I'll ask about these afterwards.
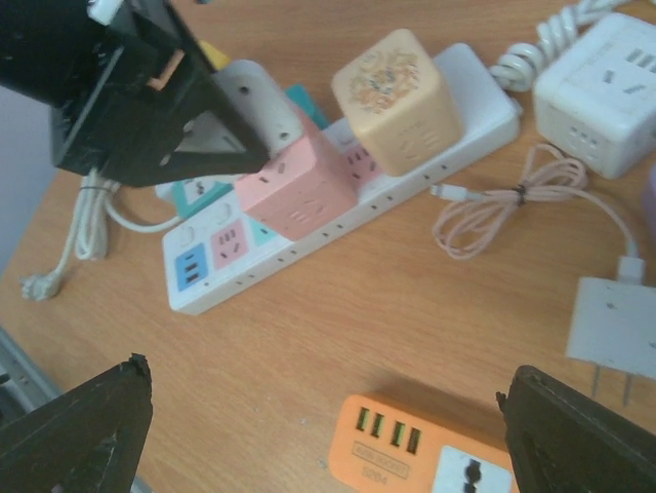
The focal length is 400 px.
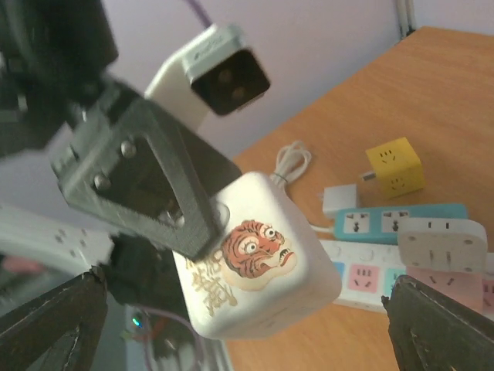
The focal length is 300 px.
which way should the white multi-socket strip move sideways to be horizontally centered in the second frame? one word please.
left
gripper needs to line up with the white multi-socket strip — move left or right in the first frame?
left
